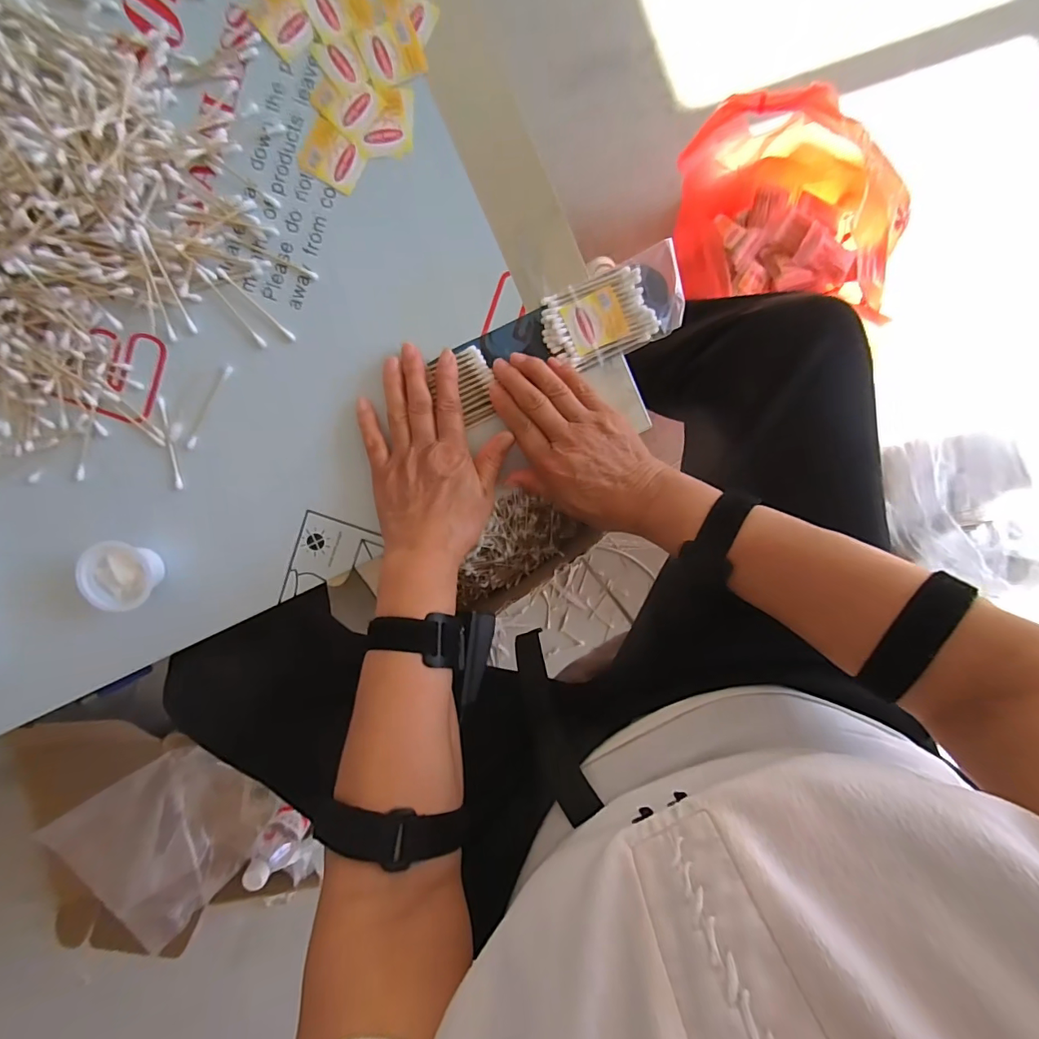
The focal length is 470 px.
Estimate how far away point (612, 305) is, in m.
0.361
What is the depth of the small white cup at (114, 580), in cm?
36.7
